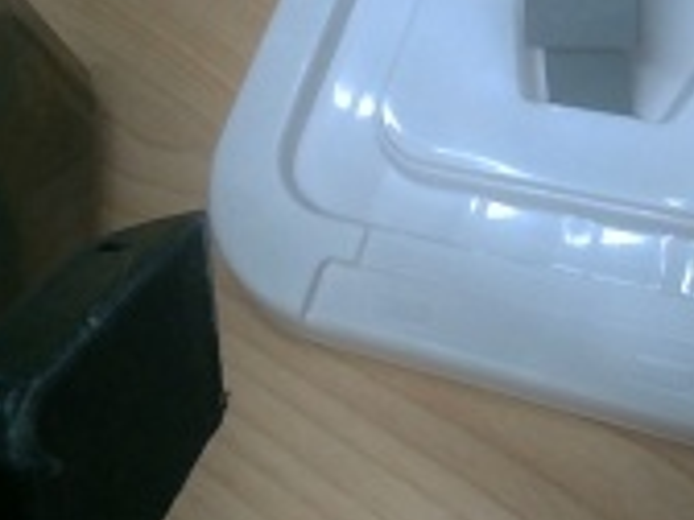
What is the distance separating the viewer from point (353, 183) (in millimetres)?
200

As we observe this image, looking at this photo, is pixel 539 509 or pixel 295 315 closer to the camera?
pixel 539 509

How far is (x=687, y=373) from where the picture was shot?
6.21 inches

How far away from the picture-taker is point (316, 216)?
19.8 cm

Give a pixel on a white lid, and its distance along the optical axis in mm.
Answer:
(687, 101), 176 mm

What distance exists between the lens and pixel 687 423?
15.7 centimetres

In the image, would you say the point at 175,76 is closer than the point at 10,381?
No

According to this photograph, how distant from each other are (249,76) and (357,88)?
1.09 inches

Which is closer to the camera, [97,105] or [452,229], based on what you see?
[452,229]

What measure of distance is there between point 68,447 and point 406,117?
14.1cm

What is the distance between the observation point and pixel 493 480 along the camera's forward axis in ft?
0.56

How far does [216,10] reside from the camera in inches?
9.65

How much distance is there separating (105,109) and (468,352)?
12.5 centimetres

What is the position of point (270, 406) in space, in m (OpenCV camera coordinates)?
(-0.015, 0.031, 0.196)

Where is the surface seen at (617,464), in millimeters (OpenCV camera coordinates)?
(51, 38, 165)

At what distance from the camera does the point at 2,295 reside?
20.4 cm

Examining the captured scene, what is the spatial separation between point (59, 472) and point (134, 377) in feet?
0.04

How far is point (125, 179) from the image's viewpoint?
9.19 inches
